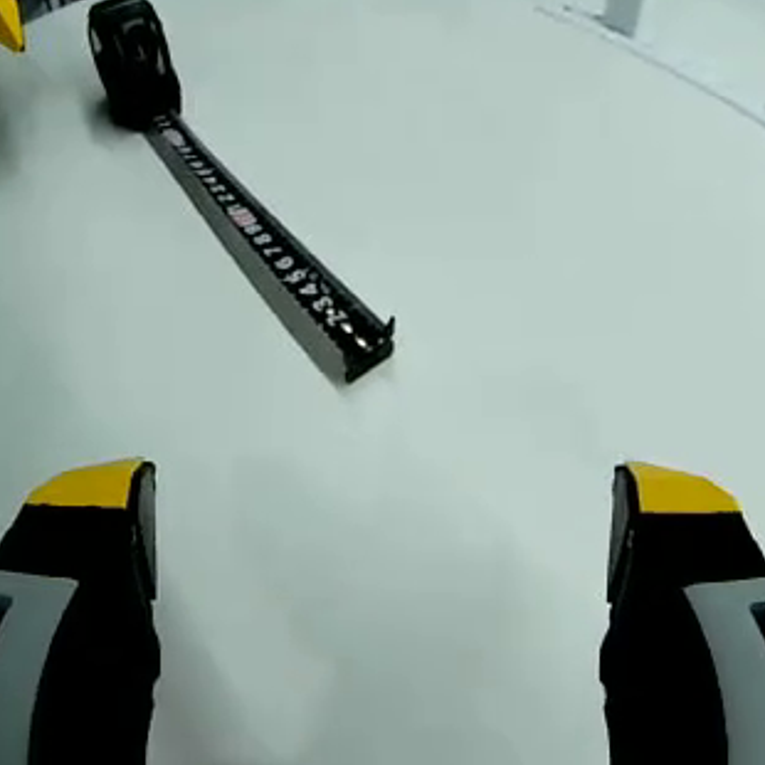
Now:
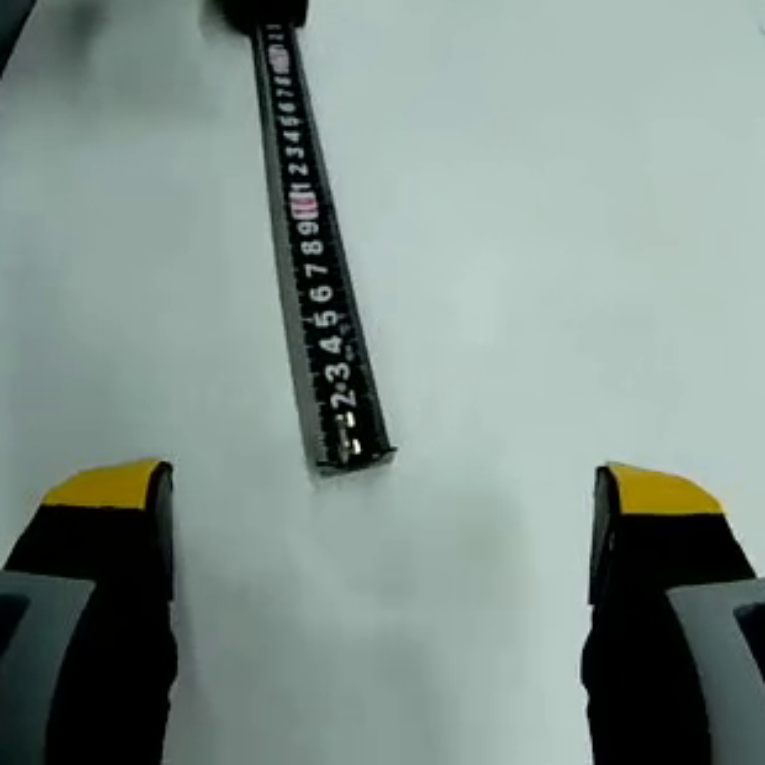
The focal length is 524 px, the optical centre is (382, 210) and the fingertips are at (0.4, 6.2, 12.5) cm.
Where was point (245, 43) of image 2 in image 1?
[139, 137]
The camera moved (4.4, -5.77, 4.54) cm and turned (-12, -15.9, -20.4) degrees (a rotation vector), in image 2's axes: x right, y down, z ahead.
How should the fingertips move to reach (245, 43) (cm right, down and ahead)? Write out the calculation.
Match in image 1: (139, 137)
Lens distortion: too large to triangulate
Estimated depth ≈ 28.2 cm
Right of the camera ≈ -7.8 cm
Down from the camera ≈ -9.6 cm
From the fingertips = (right, down, depth) - fingertips = (-7.8, -9.6, 28.2) - (0.4, 6.2, 12.5) = (-8.2, -15.8, 15.7) cm
Between the fingers? no
